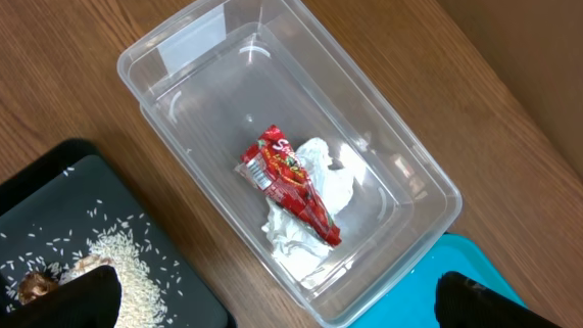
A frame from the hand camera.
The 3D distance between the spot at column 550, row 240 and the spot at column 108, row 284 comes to 21.8 in.
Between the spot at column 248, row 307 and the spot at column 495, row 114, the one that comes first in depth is the spot at column 248, row 307.
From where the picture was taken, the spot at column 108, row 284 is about 3.5 in away.
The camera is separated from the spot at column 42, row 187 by 13.8 in.
